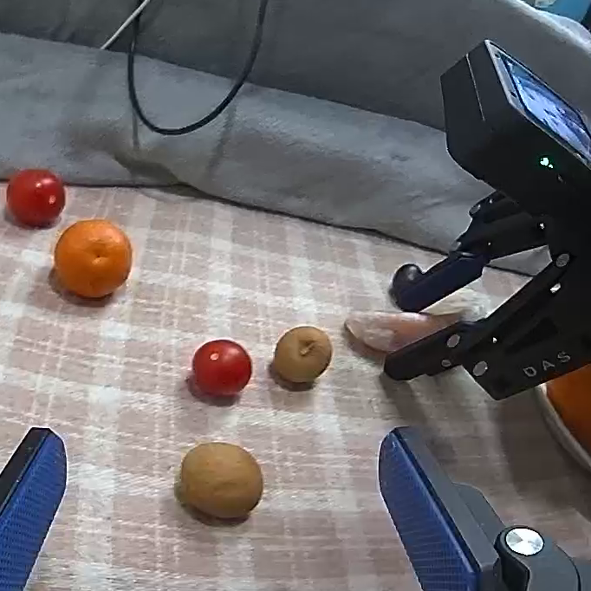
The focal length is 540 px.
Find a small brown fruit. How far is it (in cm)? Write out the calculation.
Location: (221, 479)
Opposite edges: (178, 480), (263, 480)
Size in the image = 263 - 178 = 85 px
True size ≈ 2.9 cm
Distance from the camera = focal length · true size / size in the image = 540 · 2.9 / 85 = 18.4 cm
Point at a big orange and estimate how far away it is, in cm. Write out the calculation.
Location: (91, 249)
Opposite edges: (93, 219), (93, 298)
Size in the image = 298 - 219 = 79 px
True size ≈ 3.6 cm
Distance from the camera = focal length · true size / size in the image = 540 · 3.6 / 79 = 24.6 cm
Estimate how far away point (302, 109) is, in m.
0.329
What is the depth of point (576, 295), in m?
0.167
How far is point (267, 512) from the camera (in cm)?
18.7
